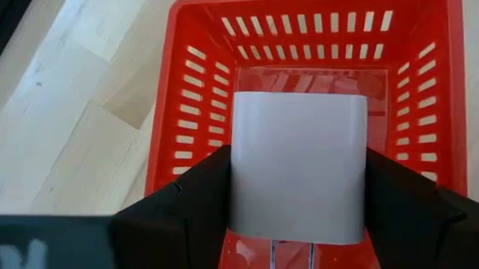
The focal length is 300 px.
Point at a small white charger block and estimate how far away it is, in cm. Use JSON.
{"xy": [299, 131], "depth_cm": 8.3}
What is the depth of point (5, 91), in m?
0.21
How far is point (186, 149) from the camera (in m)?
0.13
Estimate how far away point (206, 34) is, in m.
0.14
